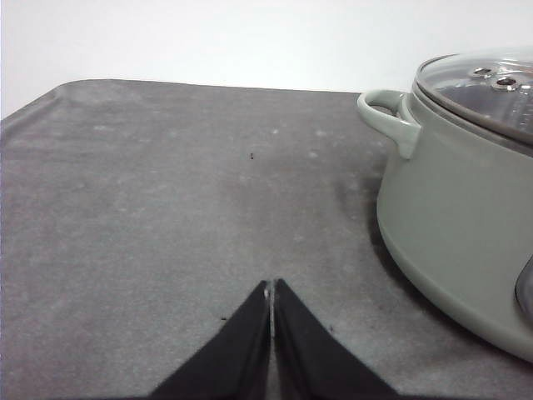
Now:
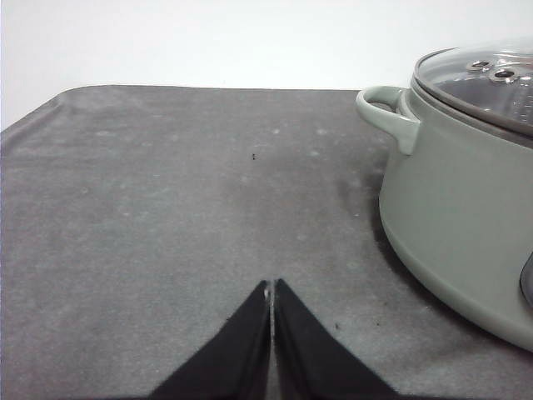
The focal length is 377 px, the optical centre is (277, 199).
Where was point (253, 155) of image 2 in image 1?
[251, 154]
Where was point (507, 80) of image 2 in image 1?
[509, 88]
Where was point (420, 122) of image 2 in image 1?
[420, 126]
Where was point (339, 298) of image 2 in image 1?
[334, 301]
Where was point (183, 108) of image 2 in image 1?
[182, 105]
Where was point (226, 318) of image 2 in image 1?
[222, 318]
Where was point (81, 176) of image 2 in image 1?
[77, 170]
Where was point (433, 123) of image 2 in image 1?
[433, 128]
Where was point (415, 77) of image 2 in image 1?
[416, 81]
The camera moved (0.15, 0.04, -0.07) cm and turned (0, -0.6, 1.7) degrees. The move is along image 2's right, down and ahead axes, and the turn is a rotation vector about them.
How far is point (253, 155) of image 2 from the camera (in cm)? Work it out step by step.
Same point in image 1: (251, 154)
Lens distortion: small
Corrected for the turn = (251, 154) rotated by (0, 0.6, -1.7) degrees = (254, 155)
Disparity in x = 254 − 253 = 1 px, too small to triangulate
Depth ≈ 47.5 cm
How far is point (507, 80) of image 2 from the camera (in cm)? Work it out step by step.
Same point in image 1: (509, 88)
Lens distortion: small
Corrected for the turn = (509, 88) rotated by (0, 0.6, -1.7) degrees = (511, 80)
Disparity in x = 511 − 507 = 4 px, too small to triangulate
Depth ≈ 21.3 cm
